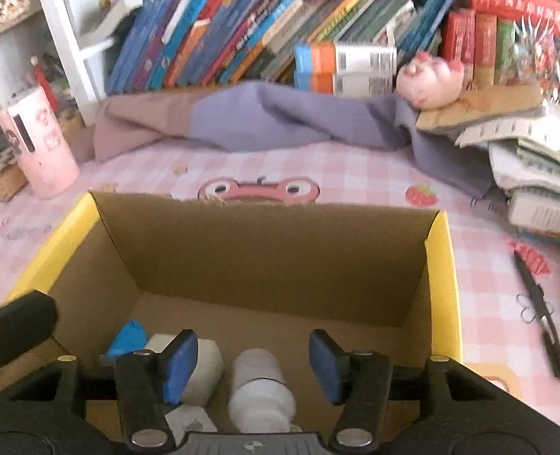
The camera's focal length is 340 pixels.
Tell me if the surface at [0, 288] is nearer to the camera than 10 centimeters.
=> no
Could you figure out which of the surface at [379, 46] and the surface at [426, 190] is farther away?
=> For the surface at [379, 46] versus the surface at [426, 190], the deeper object is the surface at [379, 46].
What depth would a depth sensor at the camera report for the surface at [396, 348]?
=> Relative to the camera, the surface at [396, 348] sits at a depth of 22.9 centimeters.
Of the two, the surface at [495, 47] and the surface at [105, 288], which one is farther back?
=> As for the surface at [495, 47] and the surface at [105, 288], the farther away is the surface at [495, 47].
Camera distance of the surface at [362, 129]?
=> From the viewpoint of this photo, the surface at [362, 129] is 45.8 centimeters away.
